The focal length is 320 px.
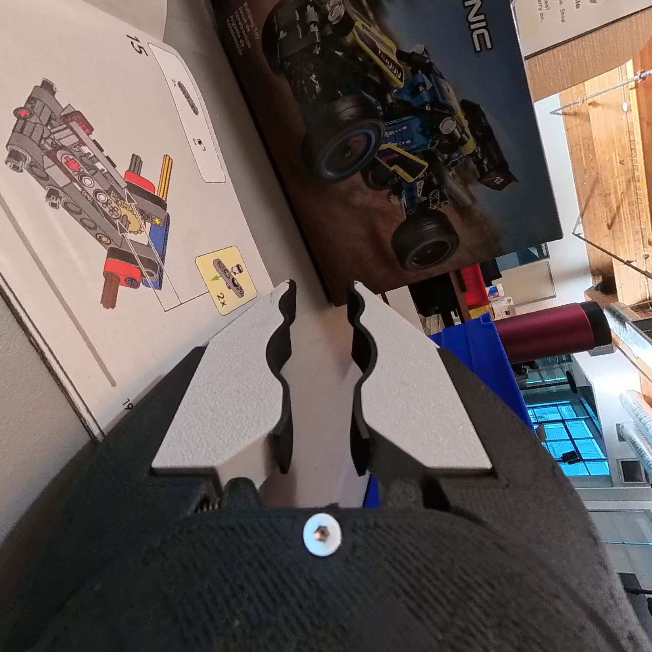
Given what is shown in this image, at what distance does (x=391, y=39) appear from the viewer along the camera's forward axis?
0.16m

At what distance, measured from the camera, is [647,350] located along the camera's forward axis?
4.22 metres

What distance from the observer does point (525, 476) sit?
63mm

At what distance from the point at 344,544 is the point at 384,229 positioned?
176mm

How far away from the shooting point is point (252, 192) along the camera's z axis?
17.5 centimetres

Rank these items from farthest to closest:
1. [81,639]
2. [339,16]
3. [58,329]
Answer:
[339,16], [58,329], [81,639]

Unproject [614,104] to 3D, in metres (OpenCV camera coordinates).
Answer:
(3.911, -3.020, 4.265)

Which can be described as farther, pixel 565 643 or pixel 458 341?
pixel 458 341

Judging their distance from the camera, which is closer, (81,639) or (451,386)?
(81,639)

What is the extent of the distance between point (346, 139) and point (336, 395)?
155 millimetres

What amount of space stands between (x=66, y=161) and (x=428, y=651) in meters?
0.13

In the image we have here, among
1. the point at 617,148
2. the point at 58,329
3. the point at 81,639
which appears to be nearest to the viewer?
the point at 81,639

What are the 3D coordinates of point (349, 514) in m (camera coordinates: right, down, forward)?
(0.004, 0.031, 0.054)

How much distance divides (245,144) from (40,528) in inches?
7.36

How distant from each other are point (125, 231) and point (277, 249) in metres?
0.09

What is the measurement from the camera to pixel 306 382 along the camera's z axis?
0.18 metres

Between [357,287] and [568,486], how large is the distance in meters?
0.08

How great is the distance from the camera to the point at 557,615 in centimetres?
4.4

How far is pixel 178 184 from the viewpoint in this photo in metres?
0.12

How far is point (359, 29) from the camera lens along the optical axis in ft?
0.52

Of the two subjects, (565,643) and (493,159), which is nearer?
(565,643)

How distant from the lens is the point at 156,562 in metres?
0.05

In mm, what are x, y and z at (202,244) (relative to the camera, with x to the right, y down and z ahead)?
(-51, -34, 129)
